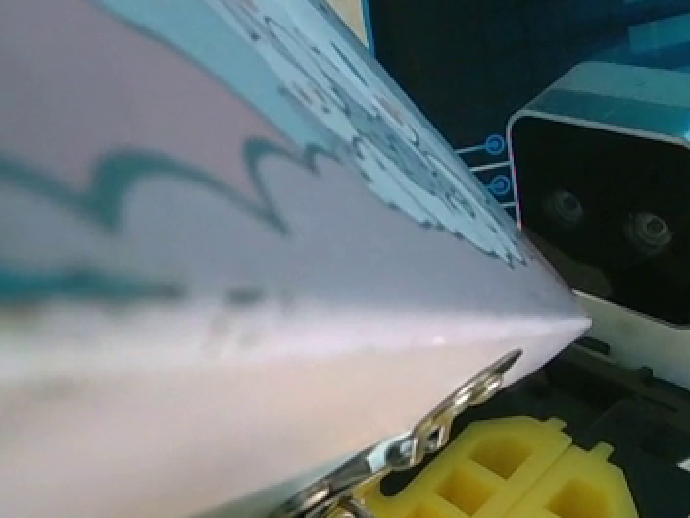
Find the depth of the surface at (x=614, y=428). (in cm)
about 14.9 cm
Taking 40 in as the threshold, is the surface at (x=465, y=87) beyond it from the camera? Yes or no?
no
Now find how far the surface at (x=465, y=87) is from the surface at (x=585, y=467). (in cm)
about 60.7 cm
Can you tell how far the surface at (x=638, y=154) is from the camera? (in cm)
about 13.6 cm
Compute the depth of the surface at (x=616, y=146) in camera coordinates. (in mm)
about 138 mm
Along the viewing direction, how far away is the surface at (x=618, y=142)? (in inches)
about 5.4 in
